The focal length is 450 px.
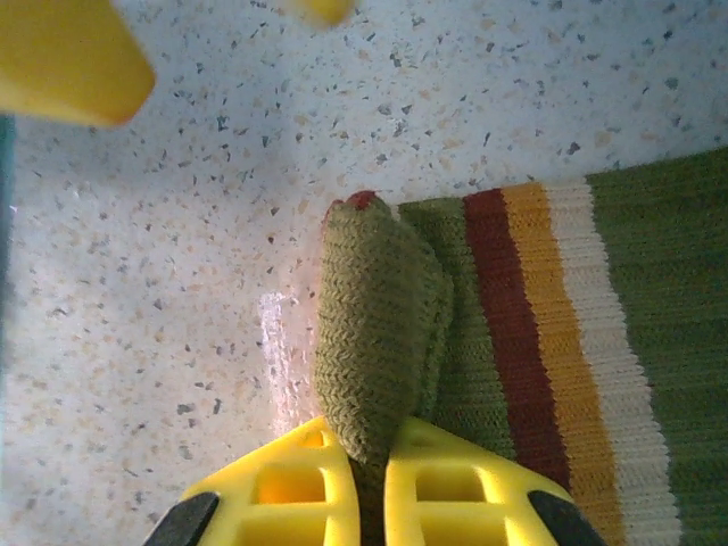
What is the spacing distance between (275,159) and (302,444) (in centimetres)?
8.4

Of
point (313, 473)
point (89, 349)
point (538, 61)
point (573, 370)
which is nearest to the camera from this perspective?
point (313, 473)

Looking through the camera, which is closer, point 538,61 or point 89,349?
point 538,61

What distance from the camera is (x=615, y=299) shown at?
96mm

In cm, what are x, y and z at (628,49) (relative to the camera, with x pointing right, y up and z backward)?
(6.5, 5.6, -10.8)

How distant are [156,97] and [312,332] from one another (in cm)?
10.0

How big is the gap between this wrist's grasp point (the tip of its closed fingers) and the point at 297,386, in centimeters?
3.0

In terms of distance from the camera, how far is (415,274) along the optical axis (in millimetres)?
91

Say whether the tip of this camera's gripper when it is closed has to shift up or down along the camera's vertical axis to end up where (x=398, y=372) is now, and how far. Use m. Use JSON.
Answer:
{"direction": "up", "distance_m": 0.017}

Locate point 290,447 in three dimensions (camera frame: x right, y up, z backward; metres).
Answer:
(-0.013, -0.029, -0.077)

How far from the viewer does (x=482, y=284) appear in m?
0.101

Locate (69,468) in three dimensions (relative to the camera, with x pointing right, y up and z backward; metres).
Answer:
(-0.087, -0.056, -0.130)

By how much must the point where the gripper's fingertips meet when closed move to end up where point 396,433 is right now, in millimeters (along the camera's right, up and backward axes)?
(4, 6, 11)

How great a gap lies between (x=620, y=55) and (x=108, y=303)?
0.521 feet

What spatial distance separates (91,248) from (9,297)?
0.120 feet

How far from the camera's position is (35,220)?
6.08 inches

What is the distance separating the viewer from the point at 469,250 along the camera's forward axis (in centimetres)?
10.3

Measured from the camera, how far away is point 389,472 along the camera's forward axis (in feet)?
0.223

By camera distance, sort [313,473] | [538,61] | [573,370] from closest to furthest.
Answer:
[313,473]
[573,370]
[538,61]

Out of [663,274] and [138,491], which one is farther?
[138,491]

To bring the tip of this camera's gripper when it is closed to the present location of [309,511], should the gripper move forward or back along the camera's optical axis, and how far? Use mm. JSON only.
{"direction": "back", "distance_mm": 34}

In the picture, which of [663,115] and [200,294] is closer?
[663,115]

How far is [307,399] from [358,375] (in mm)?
40

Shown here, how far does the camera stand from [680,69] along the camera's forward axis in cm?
10.4

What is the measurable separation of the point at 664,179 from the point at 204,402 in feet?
0.417

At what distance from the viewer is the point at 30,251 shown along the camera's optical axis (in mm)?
152

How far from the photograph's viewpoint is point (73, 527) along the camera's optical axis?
0.126 meters
